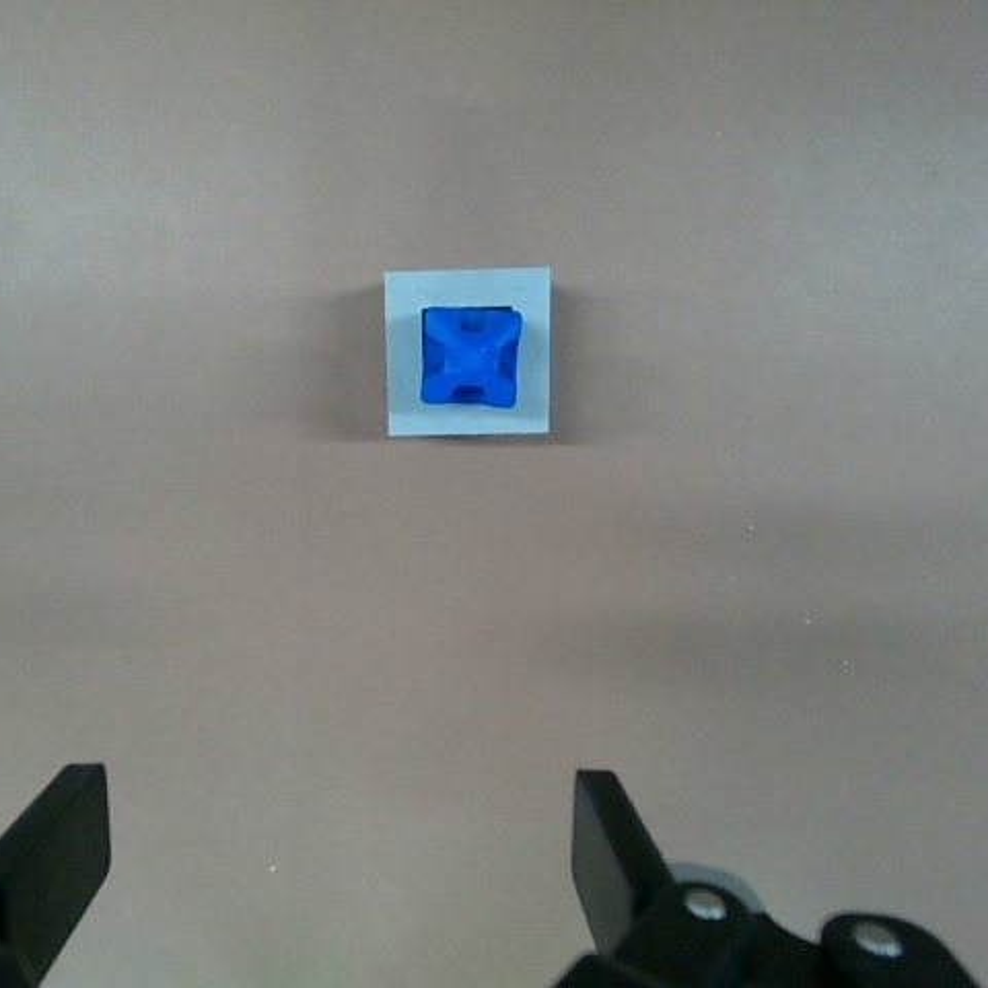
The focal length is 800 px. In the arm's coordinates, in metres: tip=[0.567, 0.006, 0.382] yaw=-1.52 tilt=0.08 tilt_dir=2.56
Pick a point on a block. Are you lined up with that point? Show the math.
Block: pixel (466, 330)
Going straight down, the gripper lands at: (418, 464)
Error right in the picture ≈ 0.030 m
Error up in the picture ≈ 0.087 m
Picture right, in the arm's axes = (cos(yaw), sin(yaw)) = (cos(-1.52), sin(-1.52)) = (0.051, -0.999)
Picture up, in the arm's axes = (-sin(yaw), cos(yaw)) = (0.999, 0.051)
Move = error right * picture right + error up * picture up = 0.030 * (0.051, -0.999) + 0.087 * (0.999, 0.051) = (0.088, -0.026) m
Target = tip + move = (0.567, 0.006) + (0.088, -0.026) = (0.655, -0.020) m
Length of the move = sqrt(0.088^2 + (-0.026)^2) = 0.092 m
Lined up (within 0.02 m)? 0.092 >= 0.02, so no
